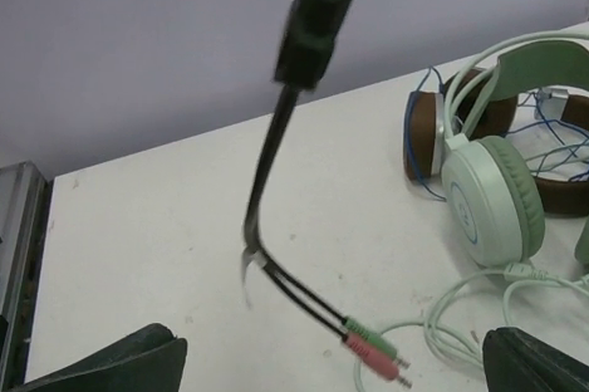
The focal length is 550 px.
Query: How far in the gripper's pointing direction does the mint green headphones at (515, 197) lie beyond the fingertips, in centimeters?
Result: 19.7 centimeters.
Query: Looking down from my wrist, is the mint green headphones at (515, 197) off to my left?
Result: No.
